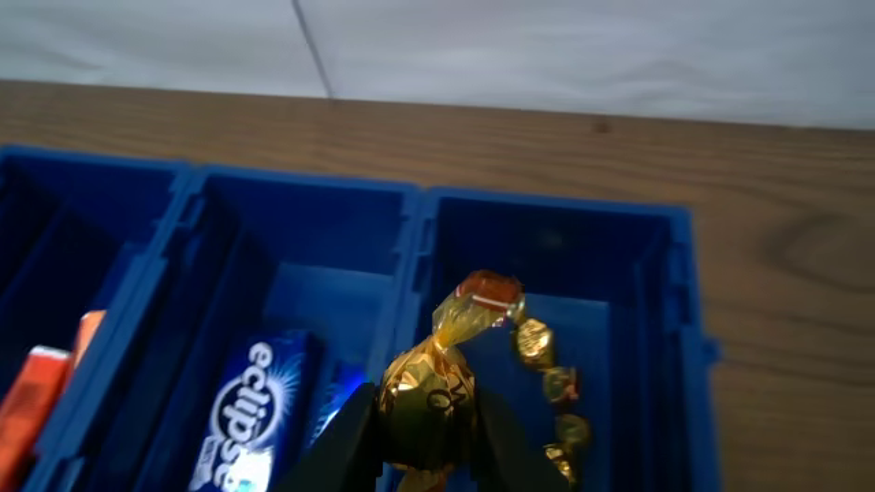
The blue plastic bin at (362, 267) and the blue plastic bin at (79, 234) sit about 15.1 centimetres from each other.
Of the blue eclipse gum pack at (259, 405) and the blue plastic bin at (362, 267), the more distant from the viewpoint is the blue plastic bin.
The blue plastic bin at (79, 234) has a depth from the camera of 23.6 centimetres.
